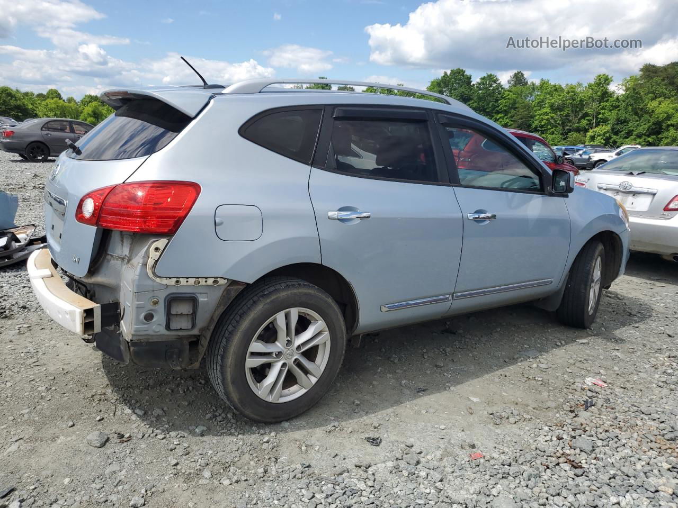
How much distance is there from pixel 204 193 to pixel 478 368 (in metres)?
2.41

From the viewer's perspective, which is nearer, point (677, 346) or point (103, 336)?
point (103, 336)

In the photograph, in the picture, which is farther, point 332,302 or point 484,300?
point 484,300

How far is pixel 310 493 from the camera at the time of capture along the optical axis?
2.52 m

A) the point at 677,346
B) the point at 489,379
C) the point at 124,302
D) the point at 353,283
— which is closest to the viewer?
the point at 124,302

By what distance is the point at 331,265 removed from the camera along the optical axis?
3.04 meters

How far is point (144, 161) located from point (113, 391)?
5.02 ft

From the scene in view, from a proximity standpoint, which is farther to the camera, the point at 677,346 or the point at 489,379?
the point at 677,346

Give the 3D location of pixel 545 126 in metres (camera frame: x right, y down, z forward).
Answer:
(27.34, -16.95, 72.25)

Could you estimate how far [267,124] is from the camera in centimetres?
295

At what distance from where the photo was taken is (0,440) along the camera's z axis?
280 cm

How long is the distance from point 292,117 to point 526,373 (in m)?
2.45

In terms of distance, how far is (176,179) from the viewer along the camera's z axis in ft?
8.52

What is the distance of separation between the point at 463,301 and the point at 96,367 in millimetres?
2534

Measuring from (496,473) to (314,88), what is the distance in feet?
8.17

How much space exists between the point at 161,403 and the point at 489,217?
2.43m

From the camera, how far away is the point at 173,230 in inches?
101

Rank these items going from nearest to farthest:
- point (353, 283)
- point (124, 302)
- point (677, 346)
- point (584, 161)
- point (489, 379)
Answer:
point (124, 302) < point (353, 283) < point (489, 379) < point (677, 346) < point (584, 161)

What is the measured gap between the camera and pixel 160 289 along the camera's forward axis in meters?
2.58

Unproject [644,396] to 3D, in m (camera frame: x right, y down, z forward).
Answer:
(2.04, 0.95, 3.63)

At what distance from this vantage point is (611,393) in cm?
364

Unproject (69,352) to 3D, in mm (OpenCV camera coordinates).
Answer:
(-1897, 694, 3832)

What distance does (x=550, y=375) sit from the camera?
12.8ft
